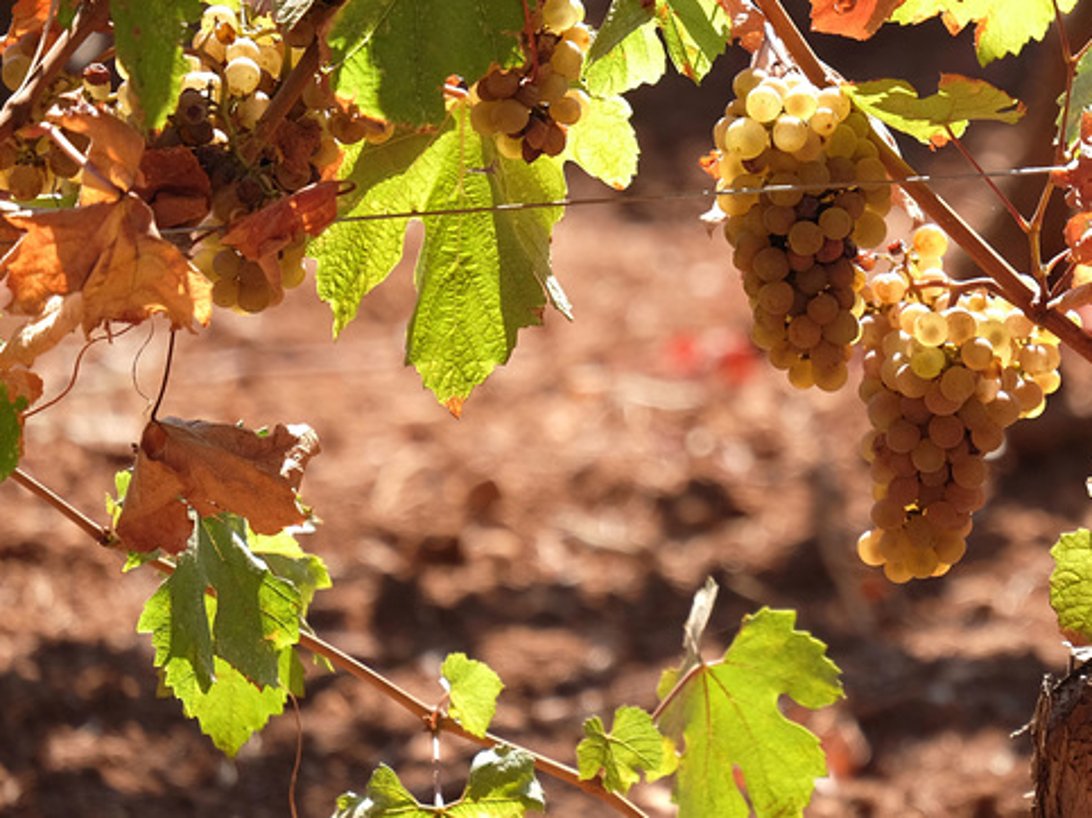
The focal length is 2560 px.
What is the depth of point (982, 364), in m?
1.159
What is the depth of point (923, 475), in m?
1.176
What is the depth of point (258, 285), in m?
1.038
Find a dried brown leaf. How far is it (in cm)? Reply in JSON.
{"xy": [213, 480], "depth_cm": 111.1}
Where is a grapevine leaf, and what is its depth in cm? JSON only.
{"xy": [453, 251], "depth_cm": 116.8}
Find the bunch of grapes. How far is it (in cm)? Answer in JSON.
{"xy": [941, 405], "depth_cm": 115.7}
